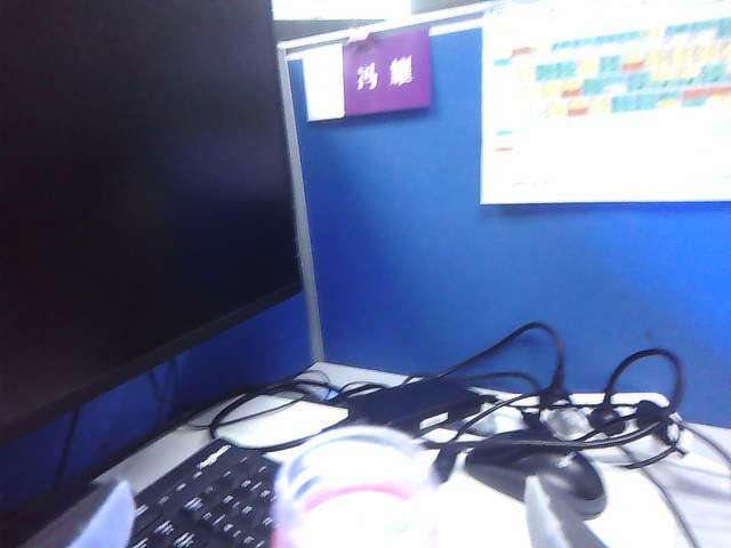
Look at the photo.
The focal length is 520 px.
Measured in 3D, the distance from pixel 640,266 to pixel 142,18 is 19.6 inches.
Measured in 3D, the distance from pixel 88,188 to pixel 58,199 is 0.8 inches.
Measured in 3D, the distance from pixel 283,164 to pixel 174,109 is 5.1 inches.
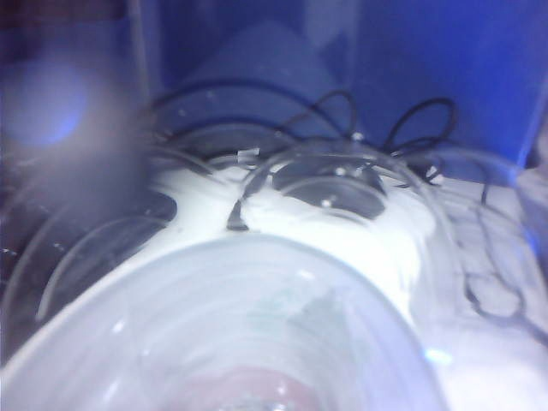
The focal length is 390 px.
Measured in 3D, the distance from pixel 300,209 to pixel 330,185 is 1.5 inches.
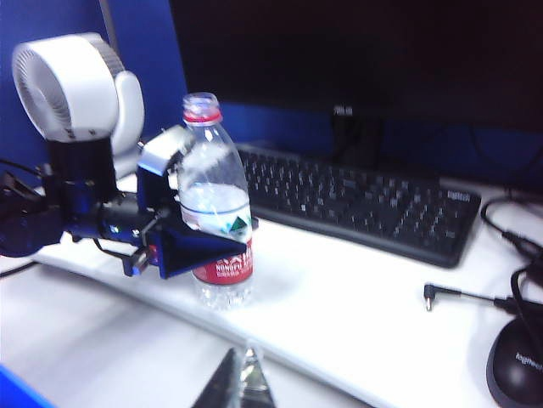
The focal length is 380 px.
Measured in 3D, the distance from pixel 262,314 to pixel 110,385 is 6.8 inches.
